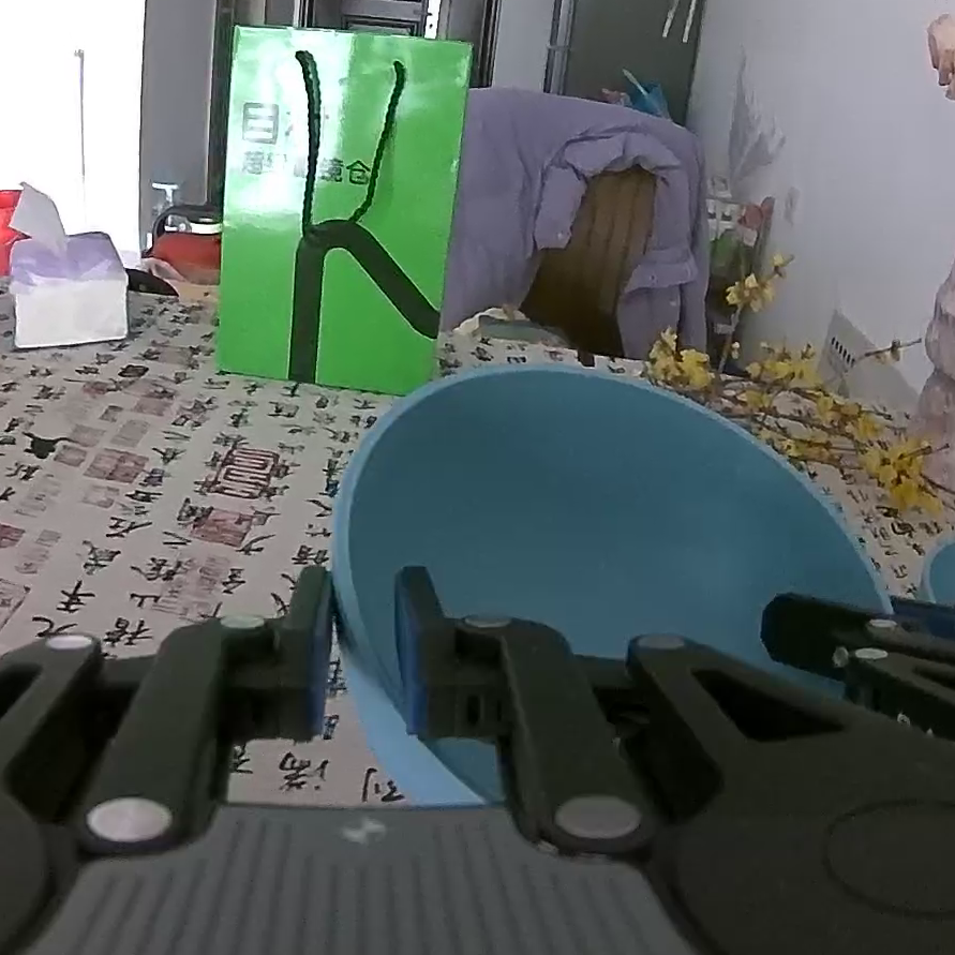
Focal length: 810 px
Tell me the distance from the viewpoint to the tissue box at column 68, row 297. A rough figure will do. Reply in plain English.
About 68 centimeters from the camera.
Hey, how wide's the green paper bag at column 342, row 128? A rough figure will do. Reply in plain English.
Best guess: 18 centimeters.
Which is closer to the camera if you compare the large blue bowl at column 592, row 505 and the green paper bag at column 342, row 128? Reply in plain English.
Pretty sure it's the large blue bowl.
